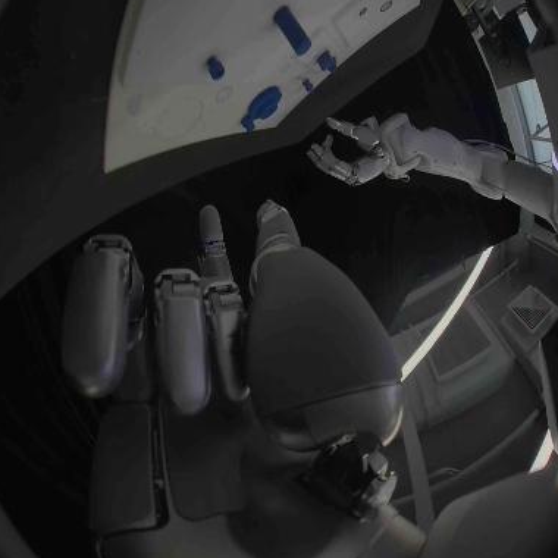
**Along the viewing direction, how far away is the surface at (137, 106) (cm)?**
The depth is 11.7 cm.

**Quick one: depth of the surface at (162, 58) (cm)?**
8.5 cm.

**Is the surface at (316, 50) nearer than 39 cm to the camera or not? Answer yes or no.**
Yes.

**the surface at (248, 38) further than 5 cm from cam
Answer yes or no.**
Yes.

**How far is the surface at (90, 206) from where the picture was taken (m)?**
Somewhere near 0.173 m.

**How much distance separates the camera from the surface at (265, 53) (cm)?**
It's 15.4 cm away.

